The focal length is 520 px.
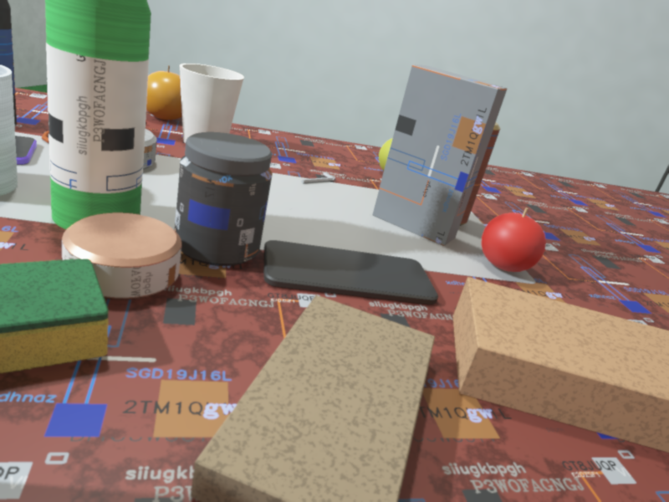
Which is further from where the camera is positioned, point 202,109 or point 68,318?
point 202,109

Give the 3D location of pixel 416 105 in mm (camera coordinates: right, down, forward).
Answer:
(91, -161, 576)

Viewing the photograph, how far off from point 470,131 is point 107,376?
0.421 metres

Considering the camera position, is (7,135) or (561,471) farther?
(7,135)

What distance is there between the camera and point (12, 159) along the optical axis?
0.489 meters

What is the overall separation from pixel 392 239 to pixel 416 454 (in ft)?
1.022

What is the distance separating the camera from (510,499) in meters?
0.295

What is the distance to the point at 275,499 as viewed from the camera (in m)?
0.237

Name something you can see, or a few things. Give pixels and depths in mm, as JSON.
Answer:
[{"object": "jar", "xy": [222, 197], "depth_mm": 421}, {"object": "cup", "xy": [208, 98], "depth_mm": 697}, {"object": "phone", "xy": [346, 273], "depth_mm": 477}, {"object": "box", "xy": [323, 414], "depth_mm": 287}]

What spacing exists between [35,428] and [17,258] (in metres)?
0.181

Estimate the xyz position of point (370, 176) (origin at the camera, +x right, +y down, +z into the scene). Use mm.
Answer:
(54, -114, 791)

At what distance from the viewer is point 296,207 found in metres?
0.616

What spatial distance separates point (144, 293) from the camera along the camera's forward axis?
15.15 inches

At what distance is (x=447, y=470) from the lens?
0.997ft

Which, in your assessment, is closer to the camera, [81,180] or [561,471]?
[561,471]

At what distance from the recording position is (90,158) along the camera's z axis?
427 mm

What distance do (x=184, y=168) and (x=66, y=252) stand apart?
0.111 meters

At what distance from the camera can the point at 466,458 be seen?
315mm
